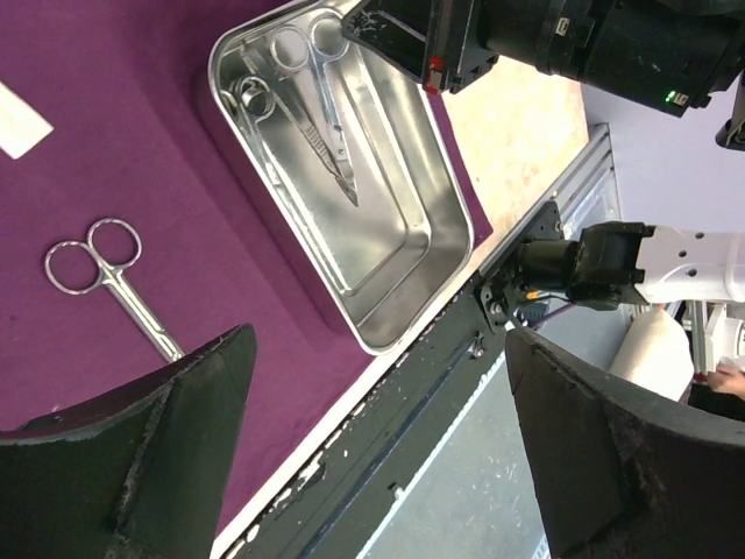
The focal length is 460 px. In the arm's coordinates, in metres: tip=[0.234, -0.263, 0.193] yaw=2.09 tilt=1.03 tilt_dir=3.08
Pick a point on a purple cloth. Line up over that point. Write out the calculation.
Purple cloth: at (107, 69)
Going straight down, the gripper lands at: (189, 296)
Offset right in the picture ~ -0.042 m
Offset up in the picture ~ 0.126 m
Picture right, in the arm's axes = (cos(yaw), sin(yaw)) = (cos(2.09), sin(2.09)) = (-0.496, 0.868)
Picture up, in the arm's axes = (-sin(yaw), cos(yaw)) = (-0.868, -0.496)
Move = offset right * picture right + offset up * picture up = -0.042 * (-0.496, 0.868) + 0.126 * (-0.868, -0.496) = (-0.089, -0.099) m
Goal = tip + move = (0.234, -0.263) + (-0.089, -0.099) = (0.145, -0.362) m
Length of the move = sqrt((-0.089)**2 + (-0.099)**2) = 0.133 m
Lined up to begin with (within 0.02 m)? 0.133 >= 0.02, so no
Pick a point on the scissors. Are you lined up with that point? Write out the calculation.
Scissors: at (110, 276)
Going straight down, the gripper lands at: (189, 296)
Offset right in the picture ~ -0.044 m
Offset up in the picture ~ 0.015 m
Picture right, in the arm's axes = (cos(yaw), sin(yaw)) = (cos(2.09), sin(2.09)) = (-0.496, 0.868)
Picture up, in the arm's axes = (-sin(yaw), cos(yaw)) = (-0.868, -0.496)
Move = offset right * picture right + offset up * picture up = -0.044 * (-0.496, 0.868) + 0.015 * (-0.868, -0.496) = (0.009, -0.046) m
Goal = tip + move = (0.234, -0.263) + (0.009, -0.046) = (0.243, -0.309) m
Length of the move = sqrt(0.009**2 + (-0.046)**2) = 0.047 m
Lined up (within 0.02 m)? 0.047 >= 0.02, so no
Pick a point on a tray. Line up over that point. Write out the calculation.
Tray: at (374, 210)
Going straight down, the gripper lands at: (189, 296)
Offset right in the picture ~ 0.157 m
Offset up in the picture ~ 0.061 m
Picture right, in the arm's axes = (cos(yaw), sin(yaw)) = (cos(2.09), sin(2.09)) = (-0.496, 0.868)
Picture up, in the arm's axes = (-sin(yaw), cos(yaw)) = (-0.868, -0.496)
Move = offset right * picture right + offset up * picture up = 0.157 * (-0.496, 0.868) + 0.061 * (-0.868, -0.496) = (-0.131, 0.106) m
Goal = tip + move = (0.234, -0.263) + (-0.131, 0.106) = (0.103, -0.157) m
Length of the move = sqrt((-0.131)**2 + 0.106**2) = 0.169 m
Lined up to begin with (within 0.02 m)? 0.169 >= 0.02, so no
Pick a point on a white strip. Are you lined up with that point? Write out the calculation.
White strip: at (25, 127)
Going straight down, the gripper lands at: (189, 296)
Offset right in the picture ~ -0.079 m
Offset up in the picture ~ 0.090 m
Picture right, in the arm's axes = (cos(yaw), sin(yaw)) = (cos(2.09), sin(2.09)) = (-0.496, 0.868)
Picture up, in the arm's axes = (-sin(yaw), cos(yaw)) = (-0.868, -0.496)
Move = offset right * picture right + offset up * picture up = -0.079 * (-0.496, 0.868) + 0.090 * (-0.868, -0.496) = (-0.039, -0.113) m
Goal = tip + move = (0.234, -0.263) + (-0.039, -0.113) = (0.195, -0.376) m
Length of the move = sqrt((-0.039)**2 + (-0.113)**2) = 0.120 m
Lined up (within 0.02 m)? 0.120 >= 0.02, so no
